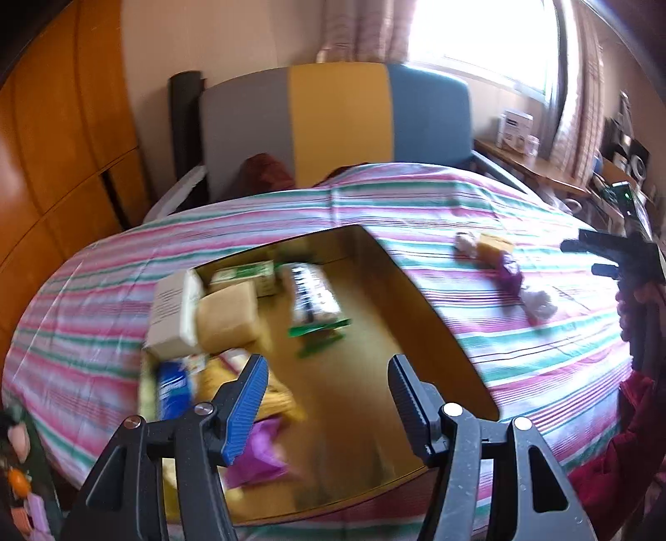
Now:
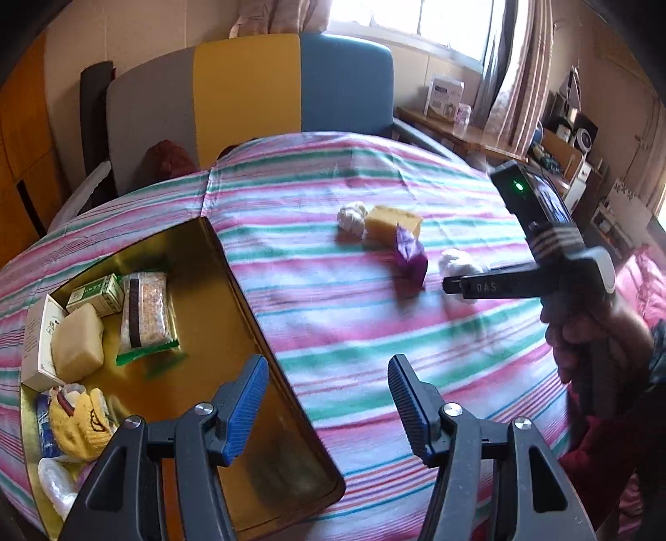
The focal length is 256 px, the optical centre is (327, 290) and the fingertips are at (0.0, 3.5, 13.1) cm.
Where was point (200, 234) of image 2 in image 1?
[355, 239]
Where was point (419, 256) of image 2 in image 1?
[518, 275]
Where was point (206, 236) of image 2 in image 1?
[361, 242]
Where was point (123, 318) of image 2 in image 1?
[290, 298]
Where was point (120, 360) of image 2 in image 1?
[293, 331]
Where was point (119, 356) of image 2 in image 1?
[292, 328]
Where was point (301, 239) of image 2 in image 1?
[428, 254]
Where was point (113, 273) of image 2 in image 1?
[267, 260]
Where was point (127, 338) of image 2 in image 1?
[299, 314]
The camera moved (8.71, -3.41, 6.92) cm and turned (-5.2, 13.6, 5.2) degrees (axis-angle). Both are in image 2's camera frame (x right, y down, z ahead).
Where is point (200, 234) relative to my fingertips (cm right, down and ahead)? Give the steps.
In image 1: (355, 239)
Lens distortion: too large to triangulate
Depth ≈ 24.7 cm
Right of the camera ≈ -13.6 cm
Down from the camera ≈ -6.0 cm
Offset = (right, down, depth) - fingertips = (-13.6, -6.0, 24.7) - (0.0, 3.5, 13.1) = (-13.6, -9.5, 11.6) cm
Would closing now pinch that exact spot? no
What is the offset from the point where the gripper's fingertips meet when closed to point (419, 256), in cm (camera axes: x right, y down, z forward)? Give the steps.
In image 1: (518, 275)
Lens distortion: too large to triangulate
Depth ≈ 25.5 cm
Right of the camera ≈ 9.7 cm
Down from the camera ≈ -3.6 cm
Offset = (right, down, depth) - fingertips = (9.7, -3.6, 25.5) - (0.0, 3.5, 13.1) = (9.7, -7.1, 12.4) cm
Would closing now pinch that exact spot? no
